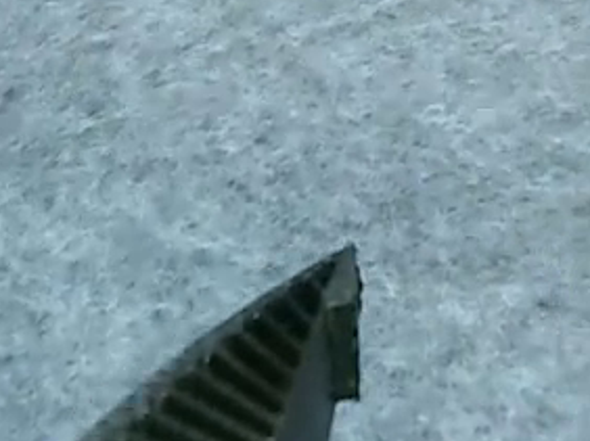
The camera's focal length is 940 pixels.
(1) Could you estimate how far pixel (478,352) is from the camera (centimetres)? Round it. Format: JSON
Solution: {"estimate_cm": 15}
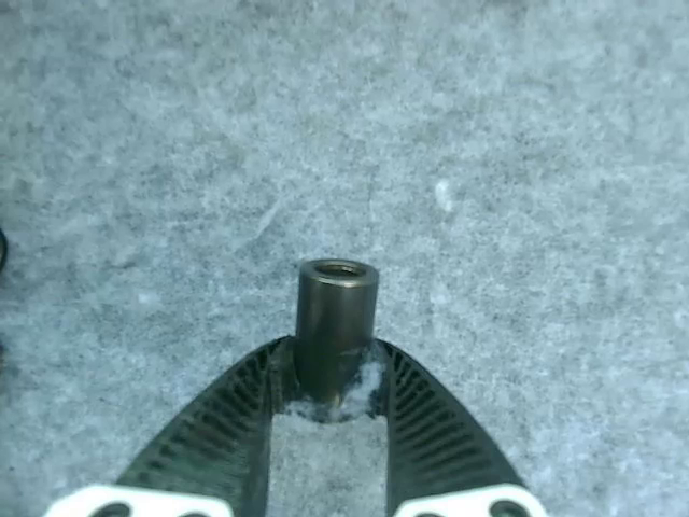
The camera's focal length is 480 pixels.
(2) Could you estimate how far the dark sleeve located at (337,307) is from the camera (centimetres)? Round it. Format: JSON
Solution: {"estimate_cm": 10}
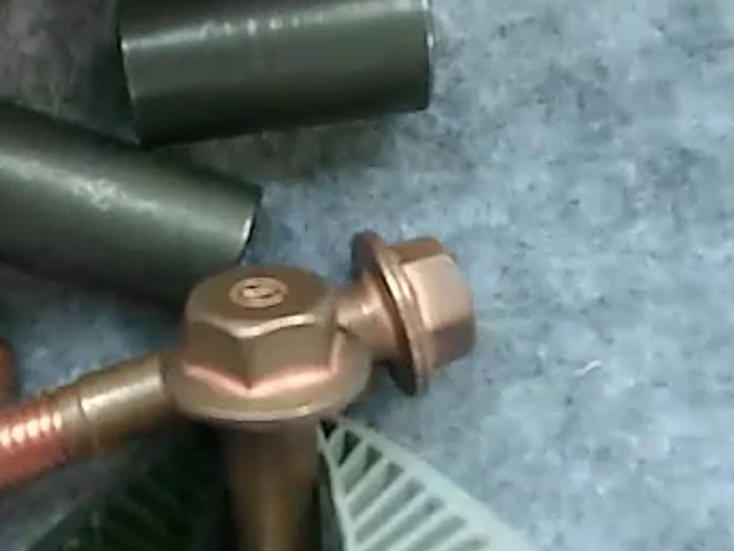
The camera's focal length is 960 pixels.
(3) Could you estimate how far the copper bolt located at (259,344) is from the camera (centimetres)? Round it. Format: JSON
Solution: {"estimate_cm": 9}
